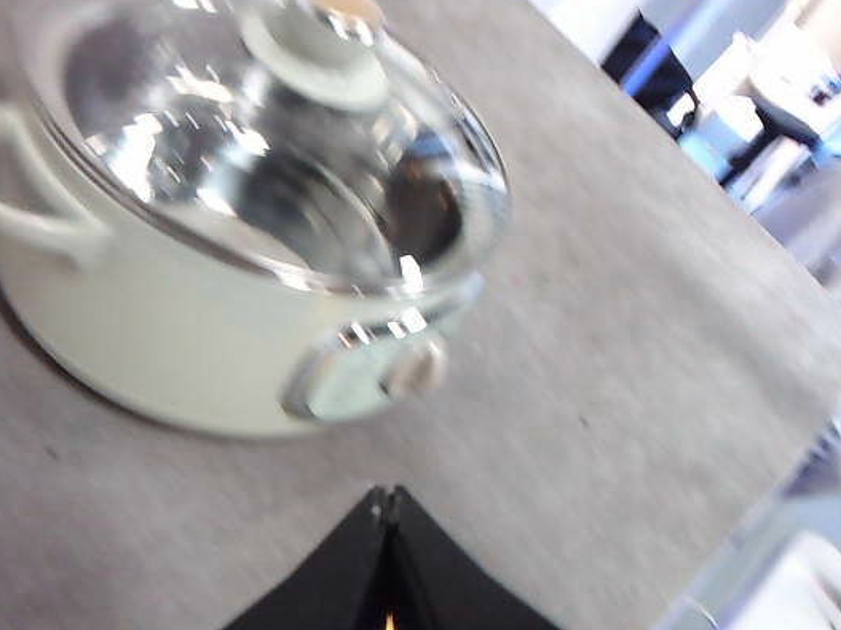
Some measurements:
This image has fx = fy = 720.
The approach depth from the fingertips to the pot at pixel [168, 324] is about 0.174 m.
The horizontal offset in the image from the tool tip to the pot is 0.091 m to the left.
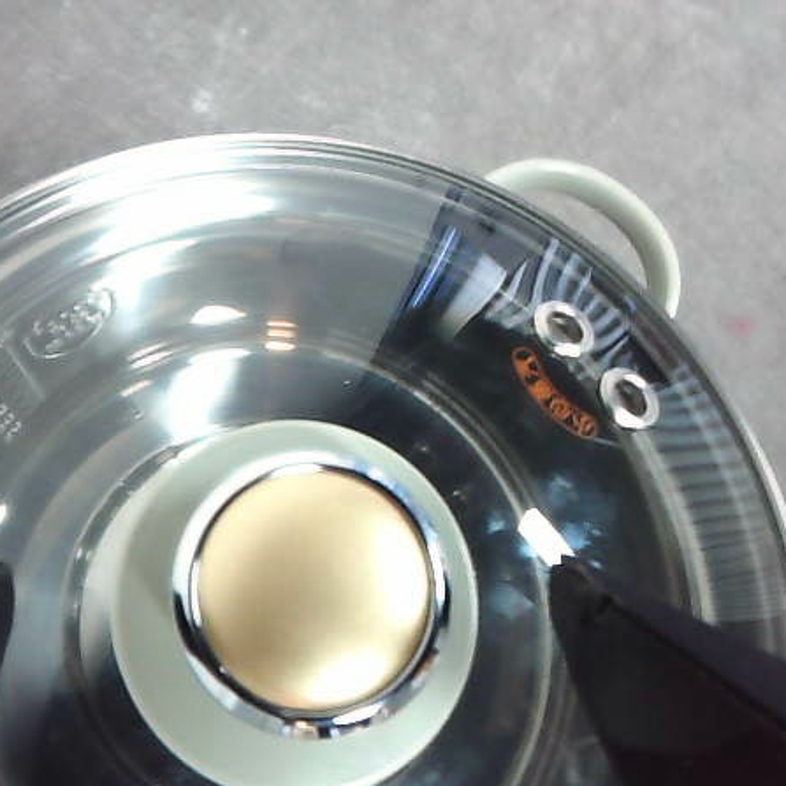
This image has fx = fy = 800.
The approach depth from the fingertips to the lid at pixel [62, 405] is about 0.100 m.
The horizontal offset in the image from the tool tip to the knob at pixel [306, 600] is 0.004 m to the right.
